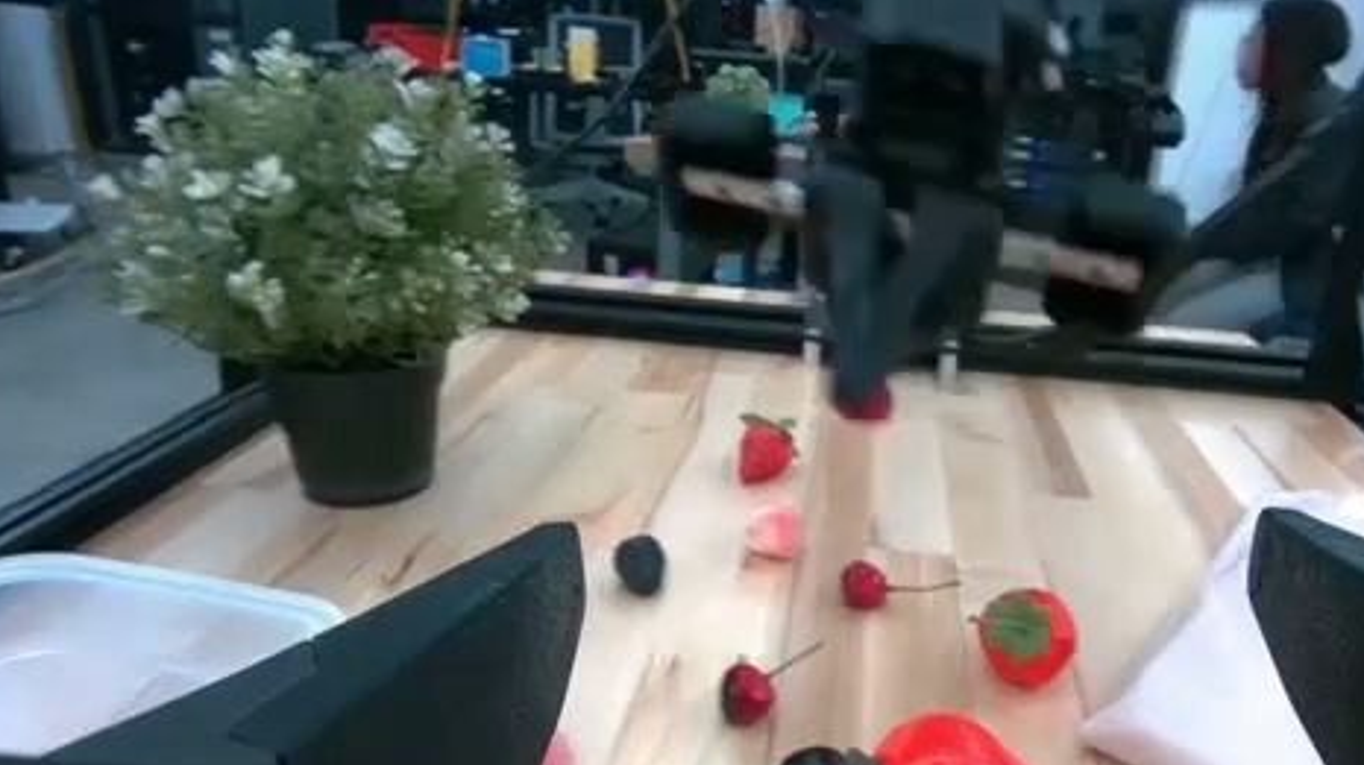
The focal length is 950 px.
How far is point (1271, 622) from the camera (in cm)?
10.3
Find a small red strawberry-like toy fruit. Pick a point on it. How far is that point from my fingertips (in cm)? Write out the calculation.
Where the fingertips would meet: at (913, 558), depth ≈ 11.0 cm
Small red strawberry-like toy fruit: at (1028, 628), depth ≈ 39.7 cm
Forward = object depth - fingertip depth = 39.7 - 11.0 = 28.7 cm
Right of the fingertips ≈ 7.5 cm
Down from the fingertips ≈ 8.0 cm
Distance = √(forward² + right² + down²) = √(28.7² + 7.5² + 8.0²) = 30.7 cm
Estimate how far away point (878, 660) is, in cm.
41.7
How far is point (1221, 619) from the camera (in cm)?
43.5
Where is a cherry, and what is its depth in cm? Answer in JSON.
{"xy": [746, 690], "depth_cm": 36.5}
